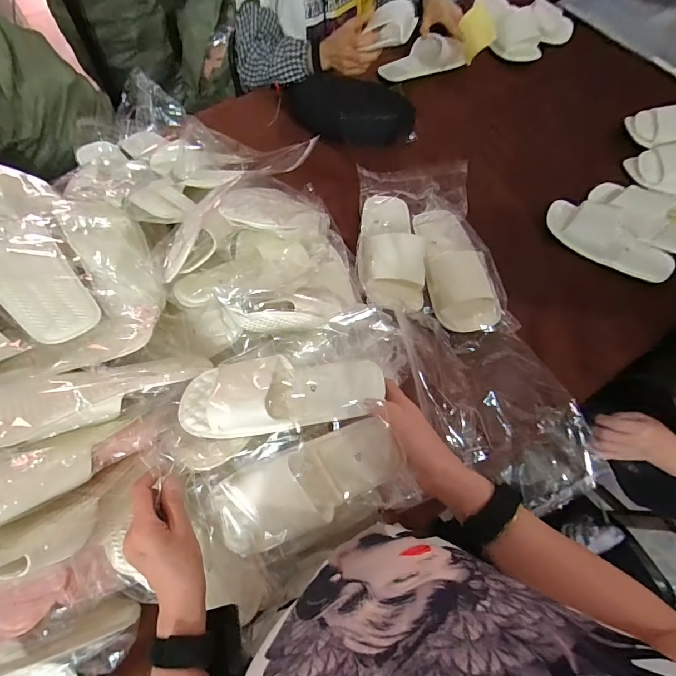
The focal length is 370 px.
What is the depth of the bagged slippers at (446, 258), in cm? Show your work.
Opposite edges: (460, 160), (460, 334)
Physical size: about 31.0 cm
Size in pixels = 334 - 160 = 174 px
Distance = focal length * physical size / size in pixels = 370 * 31.0 / 174 = 65.9 cm
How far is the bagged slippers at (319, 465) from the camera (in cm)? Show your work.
Opposite edges: (193, 483), (388, 427)
Physical size: about 23.0 cm
Size in pixels = sqrt((388 - 193)^2 + (483 - 427)^2) = 203 px
Distance = focal length * physical size / size in pixels = 370 * 23.0 / 203 = 41.9 cm
